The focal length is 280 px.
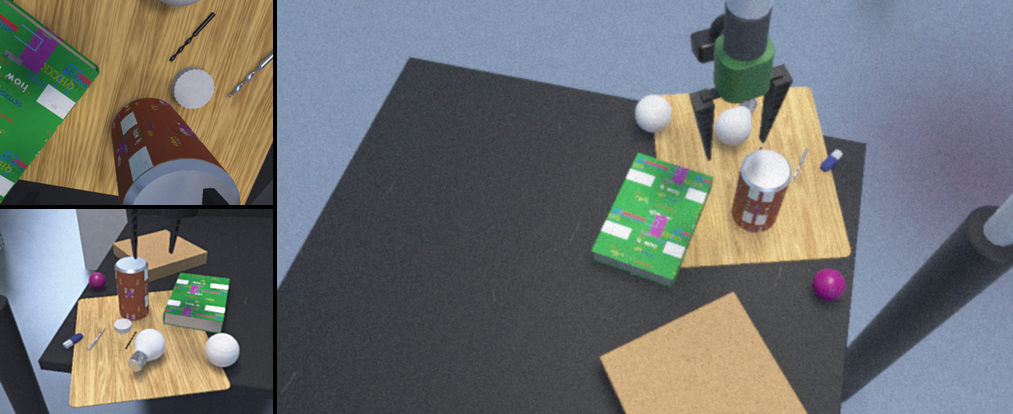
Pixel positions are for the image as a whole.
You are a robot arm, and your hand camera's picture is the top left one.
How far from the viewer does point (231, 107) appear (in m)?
0.27

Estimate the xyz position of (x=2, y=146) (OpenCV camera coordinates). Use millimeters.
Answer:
(-111, 37, 220)

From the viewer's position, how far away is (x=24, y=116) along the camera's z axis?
0.705ft

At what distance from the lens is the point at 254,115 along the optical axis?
0.28 m

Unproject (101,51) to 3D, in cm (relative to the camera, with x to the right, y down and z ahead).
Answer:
(-3.0, -4.3, 23.8)

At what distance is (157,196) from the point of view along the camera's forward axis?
0.14m

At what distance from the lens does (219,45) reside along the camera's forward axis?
25.1 cm

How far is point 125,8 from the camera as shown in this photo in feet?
0.76

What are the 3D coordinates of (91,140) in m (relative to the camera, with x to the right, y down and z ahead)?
(-0.043, 0.036, 0.261)

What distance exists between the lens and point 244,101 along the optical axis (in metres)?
0.27

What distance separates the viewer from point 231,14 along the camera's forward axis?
9.62 inches

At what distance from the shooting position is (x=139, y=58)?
244 millimetres
